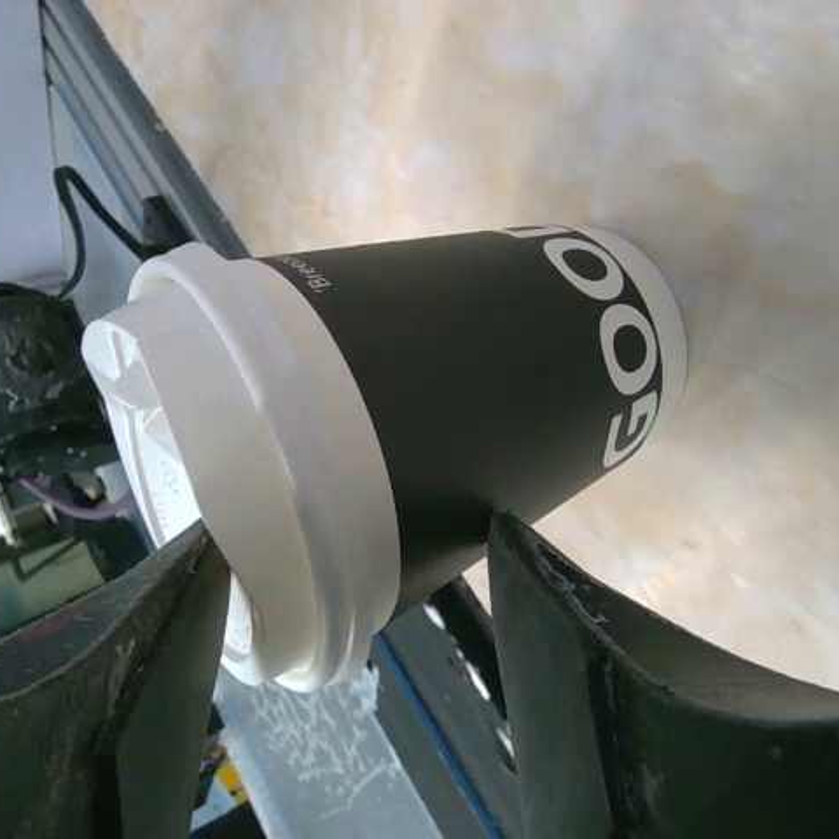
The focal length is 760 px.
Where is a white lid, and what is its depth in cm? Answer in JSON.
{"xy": [249, 450], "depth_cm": 11.5}
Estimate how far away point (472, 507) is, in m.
0.135
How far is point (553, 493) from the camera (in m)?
0.154
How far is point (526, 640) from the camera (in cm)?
11.2
